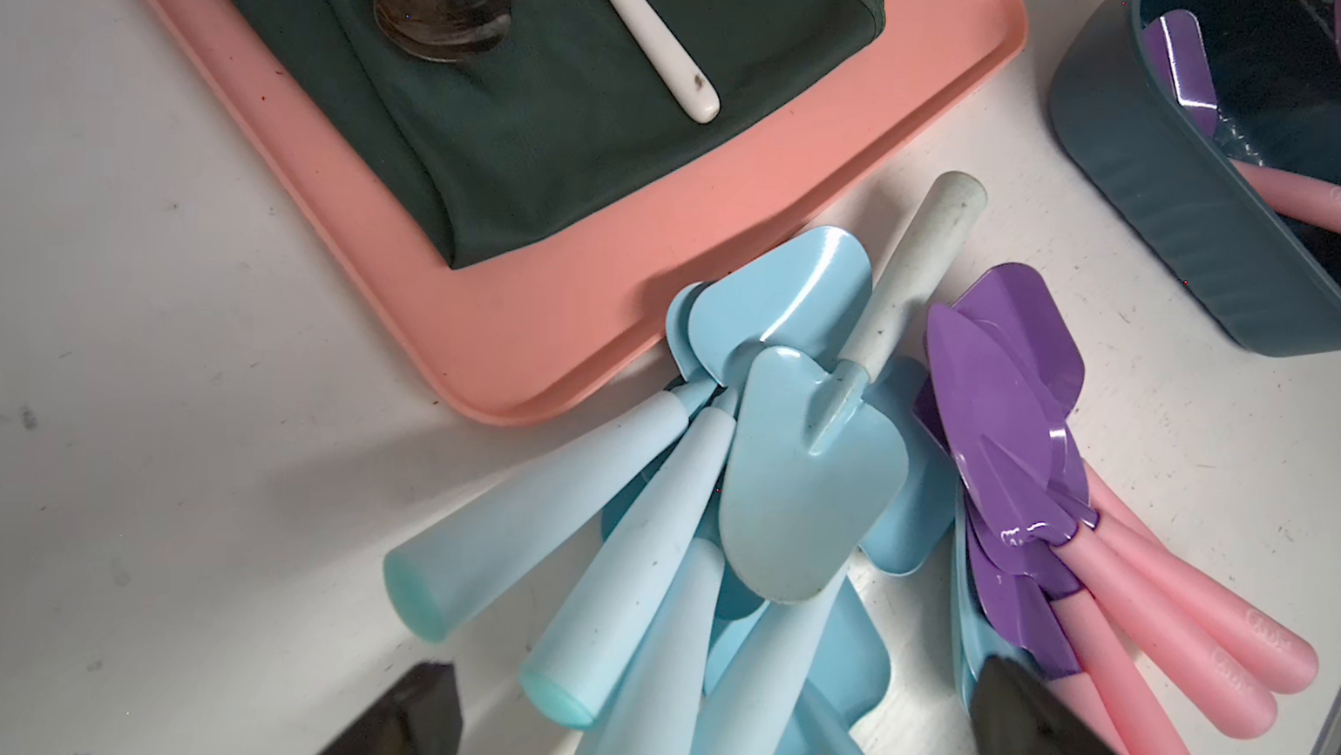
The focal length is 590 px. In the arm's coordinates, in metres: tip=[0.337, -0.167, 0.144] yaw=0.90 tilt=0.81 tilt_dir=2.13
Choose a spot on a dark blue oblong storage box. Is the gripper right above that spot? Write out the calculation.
Dark blue oblong storage box: at (1305, 289)
Going straight down, the gripper lands at: (629, 622)
Gap right in the image ≈ 0.343 m
Gap up in the image ≈ 0.132 m
Image right, in the arm's axes = (cos(yaw), sin(yaw)) = (cos(0.90), sin(0.90)) = (0.622, 0.783)
Image up, in the arm's axes = (-sin(yaw), cos(yaw)) = (-0.783, 0.622)
Move = gap right × image right + gap up × image up = 0.343 × (0.622, 0.783) + 0.132 × (-0.783, 0.622) = (0.110, 0.351) m
New position = tip + move = (0.337, -0.167) + (0.110, 0.351) = (0.447, 0.184) m
Distance to move = √(0.110² + 0.351²) = 0.368 m
Lined up (within 0.02 m)? 0.368 ≥ 0.02, so no
